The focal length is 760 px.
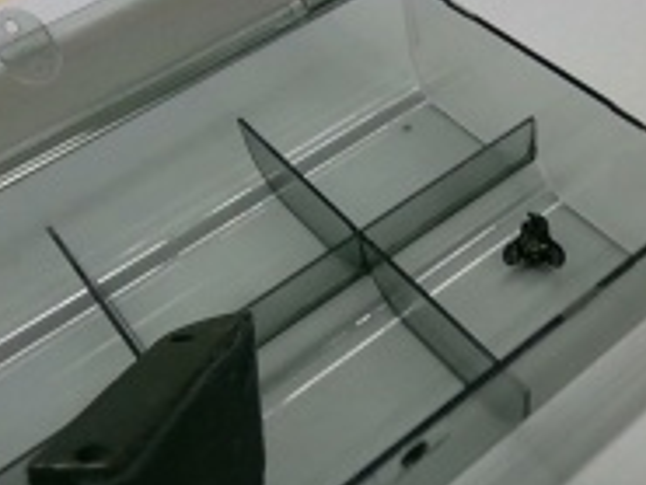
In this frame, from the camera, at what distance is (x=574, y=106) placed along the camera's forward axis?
0.188m

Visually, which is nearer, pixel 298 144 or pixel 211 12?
pixel 298 144

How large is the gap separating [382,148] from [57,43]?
143 millimetres

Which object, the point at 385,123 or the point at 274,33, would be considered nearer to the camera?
the point at 274,33

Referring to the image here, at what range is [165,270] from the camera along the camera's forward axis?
230 mm

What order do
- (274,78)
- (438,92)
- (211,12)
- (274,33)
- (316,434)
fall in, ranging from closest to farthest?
(316,434), (274,33), (438,92), (274,78), (211,12)

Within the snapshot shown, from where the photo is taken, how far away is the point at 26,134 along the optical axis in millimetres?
283

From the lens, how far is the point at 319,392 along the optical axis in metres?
0.193

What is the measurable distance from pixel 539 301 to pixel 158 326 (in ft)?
0.341

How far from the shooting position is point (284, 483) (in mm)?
180

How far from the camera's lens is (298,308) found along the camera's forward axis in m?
0.202

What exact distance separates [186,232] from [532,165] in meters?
0.105

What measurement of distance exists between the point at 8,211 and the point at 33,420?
0.059 metres

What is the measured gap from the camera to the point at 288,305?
0.651ft

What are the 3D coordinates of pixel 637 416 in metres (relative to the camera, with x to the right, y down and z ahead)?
(0.075, 0.042, 0.170)

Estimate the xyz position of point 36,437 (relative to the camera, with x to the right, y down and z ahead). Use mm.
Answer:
(-71, 50, 204)

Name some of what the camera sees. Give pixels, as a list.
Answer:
- clear compartment box (637,242)

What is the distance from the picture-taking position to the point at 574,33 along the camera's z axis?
0.881 feet
